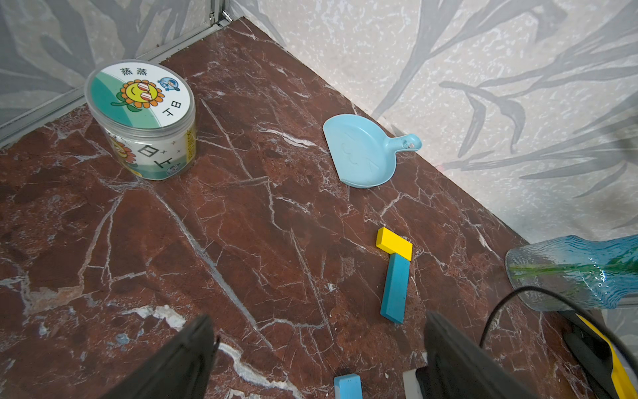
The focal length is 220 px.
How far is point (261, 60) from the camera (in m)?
0.428
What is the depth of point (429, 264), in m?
0.398
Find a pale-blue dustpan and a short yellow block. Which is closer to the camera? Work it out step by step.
Pale-blue dustpan: at (364, 151), depth ≈ 43.9 cm
Short yellow block: at (390, 243), depth ≈ 36.0 cm
Compare the depths: 36.0 < 43.9
Answer: short yellow block
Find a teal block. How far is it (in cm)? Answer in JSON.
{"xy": [395, 291], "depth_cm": 32.6}
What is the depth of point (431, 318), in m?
0.088
